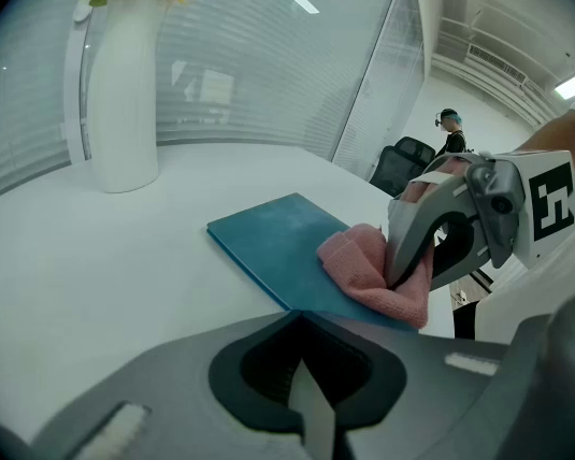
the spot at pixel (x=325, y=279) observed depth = 5.9 inches
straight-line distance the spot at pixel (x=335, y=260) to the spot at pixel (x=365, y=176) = 74.4 inches
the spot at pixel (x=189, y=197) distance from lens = 7.9 inches
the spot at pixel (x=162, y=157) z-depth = 10.8 inches
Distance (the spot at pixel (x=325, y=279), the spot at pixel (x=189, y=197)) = 7.8 inches
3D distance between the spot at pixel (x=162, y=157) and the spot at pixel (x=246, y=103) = 11.7 inches
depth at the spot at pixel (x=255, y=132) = 19.6 inches
